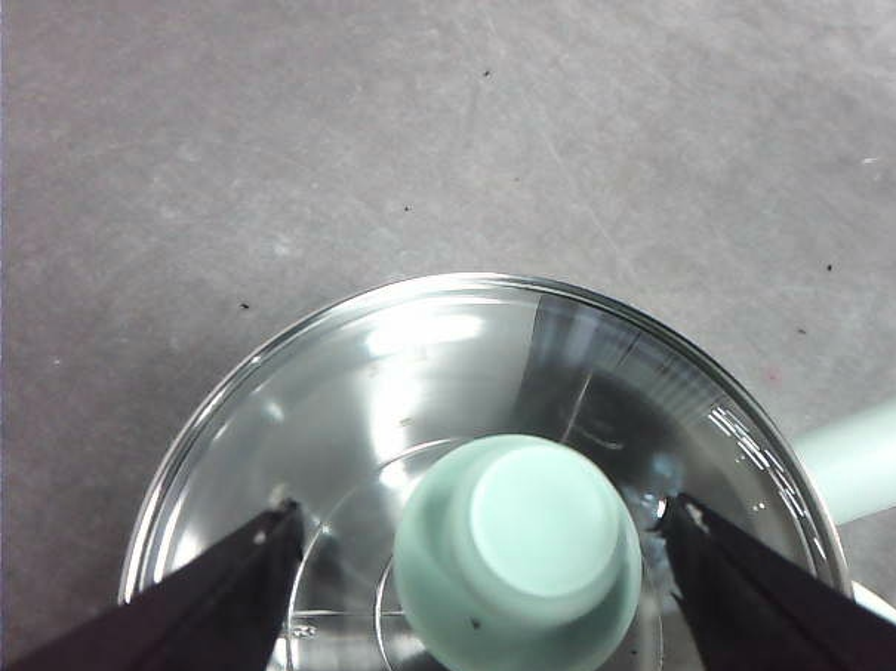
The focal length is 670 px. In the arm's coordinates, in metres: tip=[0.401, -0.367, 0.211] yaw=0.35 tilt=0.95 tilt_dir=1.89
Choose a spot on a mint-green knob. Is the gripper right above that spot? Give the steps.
Mint-green knob: at (520, 556)
Where the gripper would land: (490, 517)
Error right in the image ≈ 0.005 m
Error up in the image ≈ -0.009 m
Image right, in the arm's axes = (cos(yaw), sin(yaw)) = (cos(0.35), sin(0.35)) = (0.939, 0.343)
Image up, in the arm's axes = (-sin(yaw), cos(yaw)) = (-0.343, 0.939)
Move = error right × image right + error up × image up = 0.005 × (0.939, 0.343) + (-0.009) × (-0.343, 0.939) = (0.008, -0.007) m
New position = tip + move = (0.401, -0.367) + (0.008, -0.007) = (0.409, -0.374) m
Length of the move = √(0.008² + (-0.007)²) = 0.011 m
Lined up (within 0.02 m)? 0.011 < 0.02, so yes
